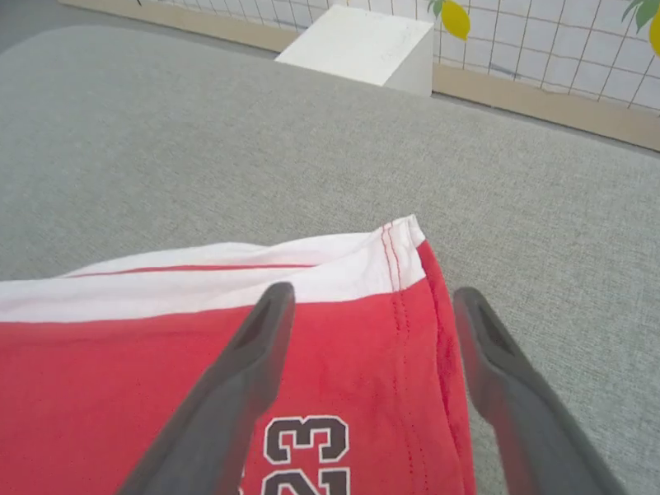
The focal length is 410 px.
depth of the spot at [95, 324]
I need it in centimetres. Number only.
20

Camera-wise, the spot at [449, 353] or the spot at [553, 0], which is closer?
spot at [449, 353]

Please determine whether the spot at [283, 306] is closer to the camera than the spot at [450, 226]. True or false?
true

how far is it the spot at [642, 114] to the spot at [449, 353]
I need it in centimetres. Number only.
71

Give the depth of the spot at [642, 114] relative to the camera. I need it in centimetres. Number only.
63

